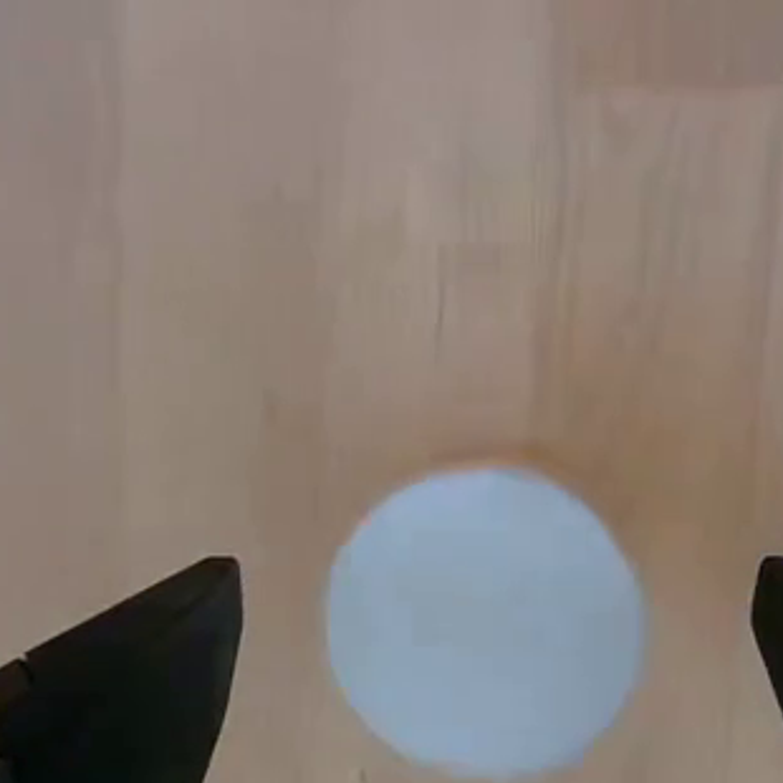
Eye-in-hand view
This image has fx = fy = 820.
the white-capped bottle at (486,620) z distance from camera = 11.6 cm.
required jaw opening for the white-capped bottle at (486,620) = 4.6 cm.
